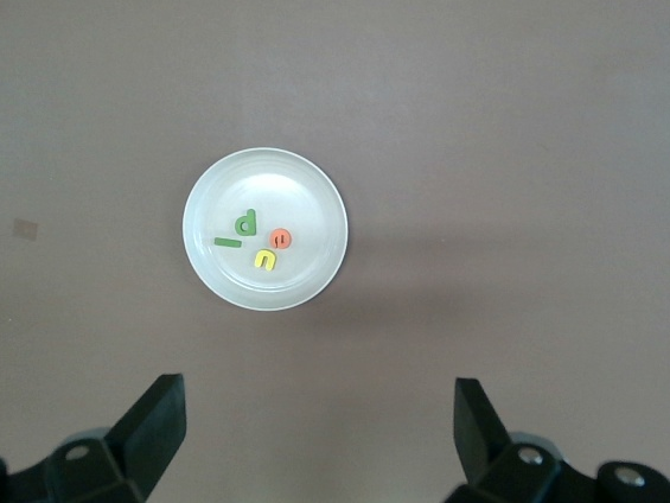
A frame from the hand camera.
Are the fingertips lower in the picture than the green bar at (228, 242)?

yes

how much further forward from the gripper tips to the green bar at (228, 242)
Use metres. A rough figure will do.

0.41m

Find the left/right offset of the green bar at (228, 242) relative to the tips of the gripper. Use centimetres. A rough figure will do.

left by 14cm

